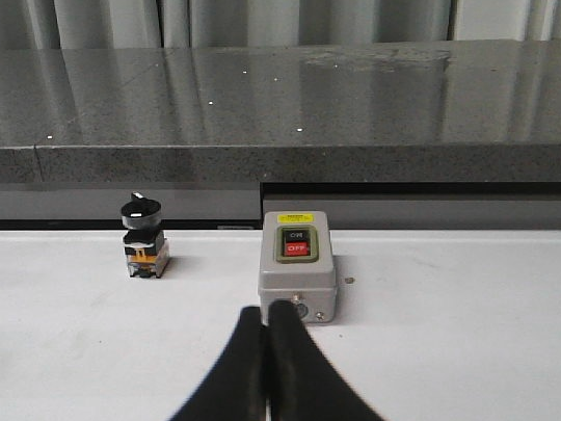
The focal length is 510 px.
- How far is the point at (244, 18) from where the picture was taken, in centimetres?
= 107
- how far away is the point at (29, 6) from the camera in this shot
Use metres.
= 1.02
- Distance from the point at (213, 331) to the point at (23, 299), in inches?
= 7
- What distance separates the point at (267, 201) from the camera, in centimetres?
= 53
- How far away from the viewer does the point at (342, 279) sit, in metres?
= 0.45
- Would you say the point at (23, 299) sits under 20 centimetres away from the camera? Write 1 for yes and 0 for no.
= 0
